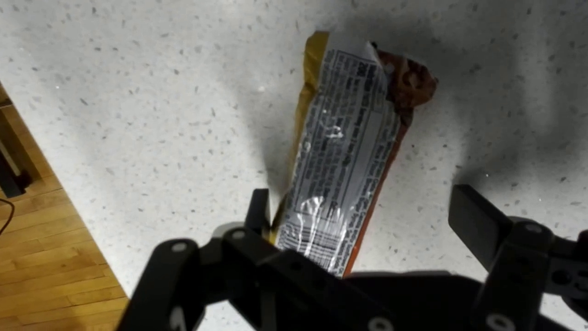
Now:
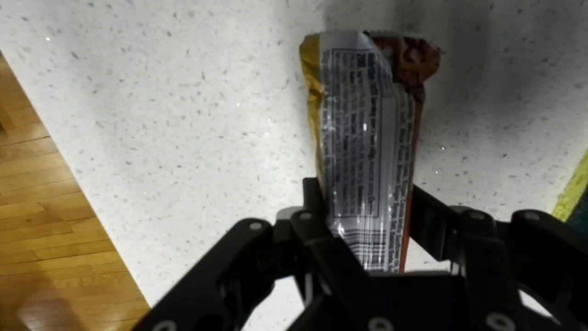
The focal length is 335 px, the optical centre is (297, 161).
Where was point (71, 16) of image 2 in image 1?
[78, 62]
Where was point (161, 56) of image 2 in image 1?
[168, 95]
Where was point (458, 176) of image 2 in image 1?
[509, 205]
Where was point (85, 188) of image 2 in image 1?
[98, 238]
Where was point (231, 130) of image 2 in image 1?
[246, 169]
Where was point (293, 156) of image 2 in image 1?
hidden
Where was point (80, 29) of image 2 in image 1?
[88, 75]
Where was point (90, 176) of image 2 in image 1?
[103, 225]
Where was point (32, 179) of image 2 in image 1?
[67, 225]
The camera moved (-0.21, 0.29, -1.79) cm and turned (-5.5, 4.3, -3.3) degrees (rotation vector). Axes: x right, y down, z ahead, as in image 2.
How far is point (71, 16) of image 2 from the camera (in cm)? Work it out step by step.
Match in image 1: (78, 62)
Lens distortion: small
With the camera's turn undone = (78, 62) rotated by (5.5, -4.3, 3.3) degrees = (39, 5)
Parallax in x = 39 - 71 = -32 px
Pixels from centre = 39 - 297 = -258 px
Depth = (focal length × move right - pixels from centre × move ahead) / parallax = (335 × (-0.21) - (-258) × (-1.79)) / (-32) = (-70.35 - 461.82) / (-32) = -532.17 / (-32) = 16.6 cm
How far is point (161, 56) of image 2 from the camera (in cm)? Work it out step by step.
Match in image 1: (168, 95)
Lens distortion: small
With the camera's turn undone = (168, 95) rotated by (5.5, -4.3, 3.3) degrees = (140, 49)
Parallax in x = 140 - 161 = -21 px
Pixels from centre = 140 - 297 = -157 px
Depth = (focal length × move right - pixels from centre × move ahead) / parallax = (335 × (-0.21) - (-157) × (-1.79)) / (-21) = (-70.35 - 281.03) / (-21) = -351.38 / (-21) = 16.7 cm
